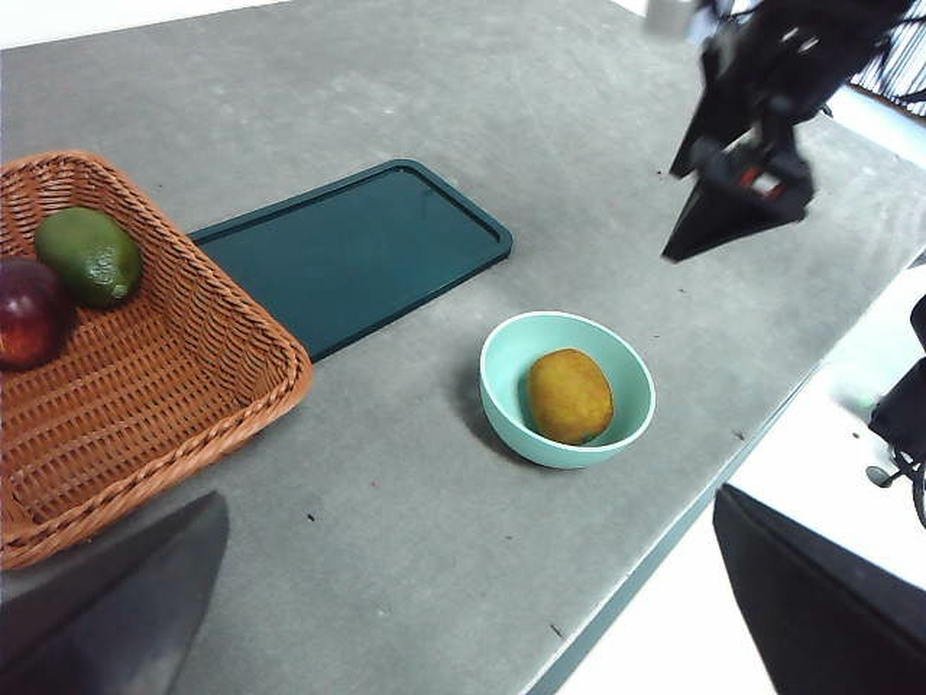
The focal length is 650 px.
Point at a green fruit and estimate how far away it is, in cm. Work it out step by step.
Position in the image: (81, 242)
Edges: (55, 212), (126, 296)
Span in pixels = sqrt((126 - 55)^2 + (296 - 212)^2) = 110 px
Actual span ≈ 7.4 cm
Distance from the camera = focal length * actual span / span in pixels = 650 * 7.4 / 110 = 43.7 cm
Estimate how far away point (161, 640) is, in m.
0.101
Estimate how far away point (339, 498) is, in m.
0.409
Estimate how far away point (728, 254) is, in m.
0.660
